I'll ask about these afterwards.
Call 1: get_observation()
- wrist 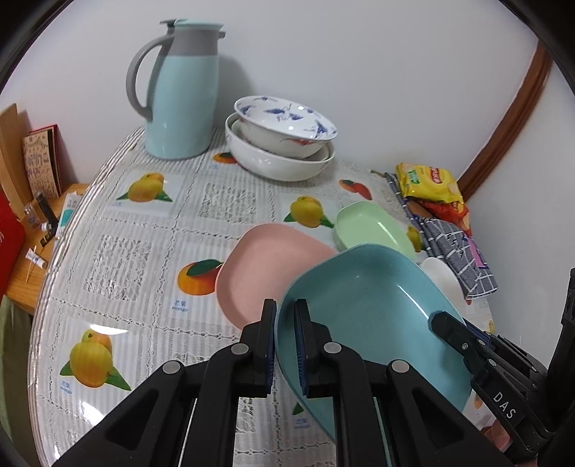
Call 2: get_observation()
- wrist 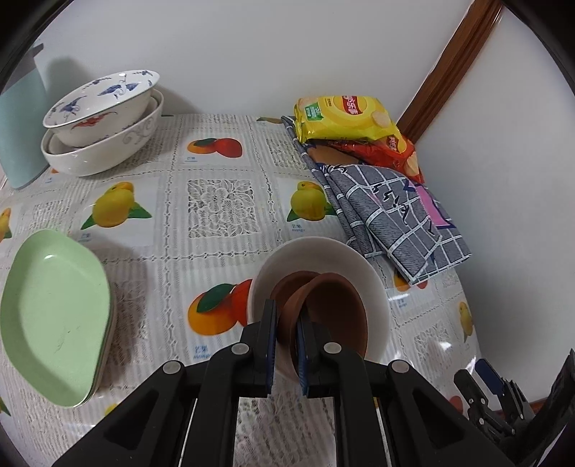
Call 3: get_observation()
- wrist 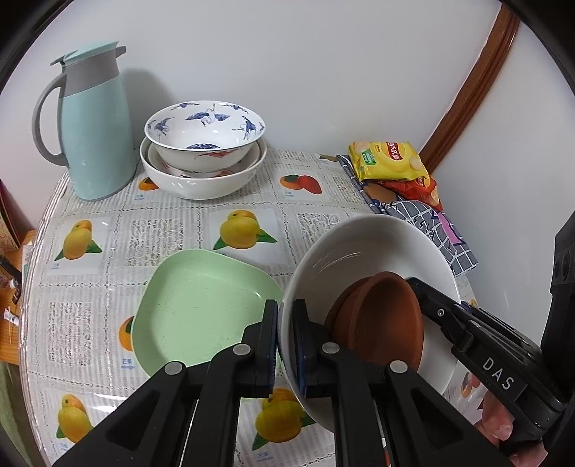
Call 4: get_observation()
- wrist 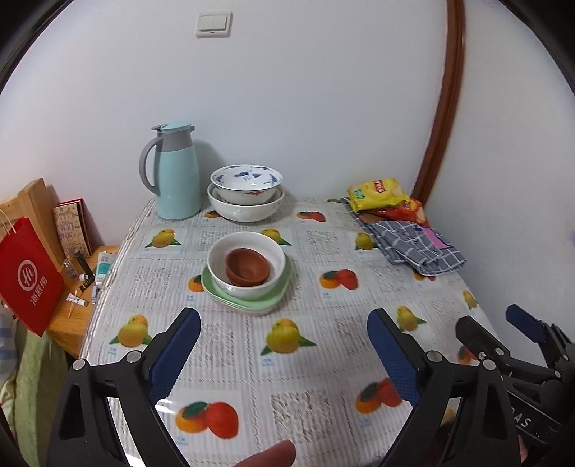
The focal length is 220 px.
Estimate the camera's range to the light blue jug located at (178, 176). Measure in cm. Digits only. 45.1
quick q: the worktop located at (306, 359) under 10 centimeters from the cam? no
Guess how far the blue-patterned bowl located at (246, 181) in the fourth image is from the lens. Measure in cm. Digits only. 59.6
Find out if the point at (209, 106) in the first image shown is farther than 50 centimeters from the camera no
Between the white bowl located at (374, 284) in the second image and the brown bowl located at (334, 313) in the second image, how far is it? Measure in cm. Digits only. 7.5
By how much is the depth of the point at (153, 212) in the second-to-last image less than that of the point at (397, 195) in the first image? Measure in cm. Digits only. 21.1
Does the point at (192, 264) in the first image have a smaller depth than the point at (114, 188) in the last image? yes
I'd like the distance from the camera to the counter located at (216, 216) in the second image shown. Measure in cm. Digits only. 23.2
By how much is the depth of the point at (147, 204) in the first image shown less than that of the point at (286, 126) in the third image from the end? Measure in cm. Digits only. 12.2
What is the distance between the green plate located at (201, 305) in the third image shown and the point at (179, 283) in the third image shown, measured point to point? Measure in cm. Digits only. 3.3
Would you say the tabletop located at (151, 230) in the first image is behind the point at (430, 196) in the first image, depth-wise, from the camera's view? no
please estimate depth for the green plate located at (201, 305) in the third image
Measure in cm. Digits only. 21.4
